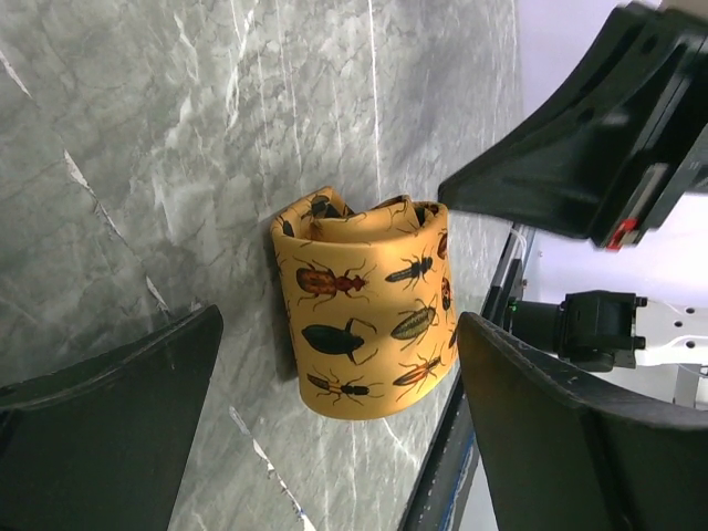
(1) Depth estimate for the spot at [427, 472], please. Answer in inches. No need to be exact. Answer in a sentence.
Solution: In camera coordinates, the spot at [427, 472] has a depth of 14 in.
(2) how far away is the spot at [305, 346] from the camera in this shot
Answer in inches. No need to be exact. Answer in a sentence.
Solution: In camera coordinates, the spot at [305, 346] has a depth of 6 in.
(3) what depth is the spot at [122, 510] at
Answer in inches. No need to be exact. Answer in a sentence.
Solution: Along the camera's viewing axis, the spot at [122, 510] is 4 in out.
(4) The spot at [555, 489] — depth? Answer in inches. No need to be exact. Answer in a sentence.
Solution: Measured from the camera, the spot at [555, 489] is 3 in away.
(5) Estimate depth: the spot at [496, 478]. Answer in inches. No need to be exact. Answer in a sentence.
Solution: In this image, the depth of the spot at [496, 478] is roughly 4 in.
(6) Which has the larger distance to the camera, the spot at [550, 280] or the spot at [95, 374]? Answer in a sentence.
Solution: Of the two, the spot at [550, 280] and the spot at [95, 374], the farther is the spot at [550, 280].
